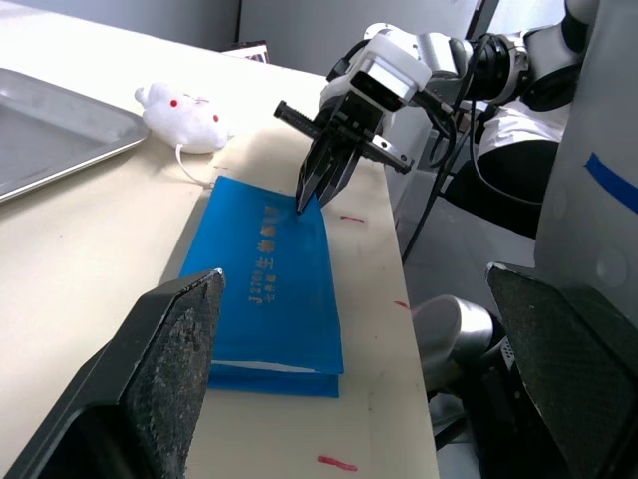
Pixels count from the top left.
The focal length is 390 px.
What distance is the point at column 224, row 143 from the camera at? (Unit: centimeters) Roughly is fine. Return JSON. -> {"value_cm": 36}
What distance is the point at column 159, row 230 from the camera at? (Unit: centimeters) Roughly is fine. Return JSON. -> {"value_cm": 25}
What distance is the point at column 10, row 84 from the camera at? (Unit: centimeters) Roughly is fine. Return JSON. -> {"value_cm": 37}
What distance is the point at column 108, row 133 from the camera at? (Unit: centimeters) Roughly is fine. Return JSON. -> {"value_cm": 35}
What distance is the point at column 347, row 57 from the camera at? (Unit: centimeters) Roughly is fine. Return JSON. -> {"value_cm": 31}
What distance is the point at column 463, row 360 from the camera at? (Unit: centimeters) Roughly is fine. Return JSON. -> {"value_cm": 38}
